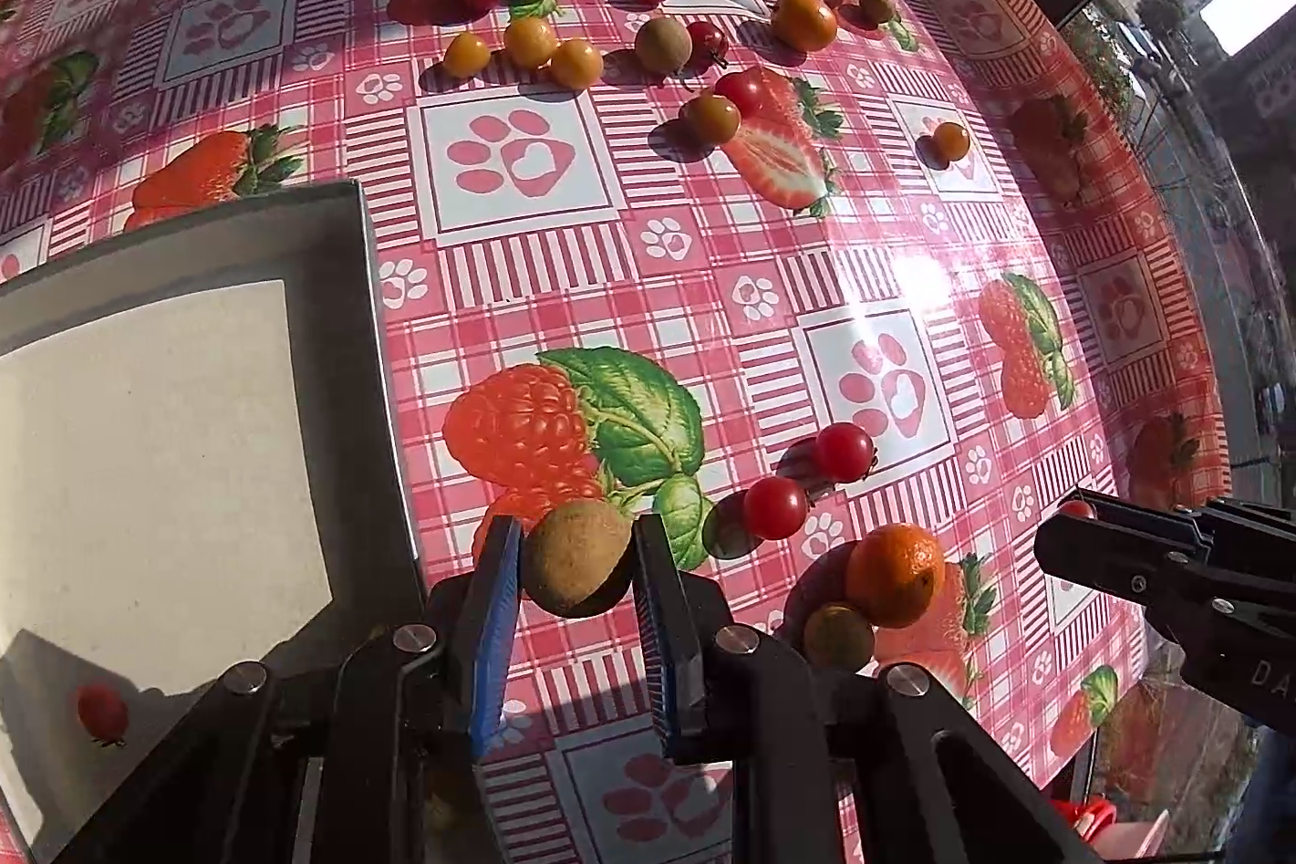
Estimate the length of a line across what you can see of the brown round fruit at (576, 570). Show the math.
Actual size ≈ 2.5 cm
Edge pixels: (576, 500), (576, 619)
Size in the image = 619 − 500 = 119 px
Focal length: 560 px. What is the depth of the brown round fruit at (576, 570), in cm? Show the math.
Distance from the camera = focal length × actual size ÷ size in the image = 560 × 2.5 ÷ 119 = 11.8 cm
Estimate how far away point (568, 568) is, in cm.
10.8
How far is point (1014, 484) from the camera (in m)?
0.21
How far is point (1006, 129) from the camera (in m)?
0.28
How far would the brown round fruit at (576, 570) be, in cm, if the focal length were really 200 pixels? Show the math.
Distance from the camera = focal length × actual size ÷ size in the image = 200 × 2.5 ÷ 119 = 4.2 cm
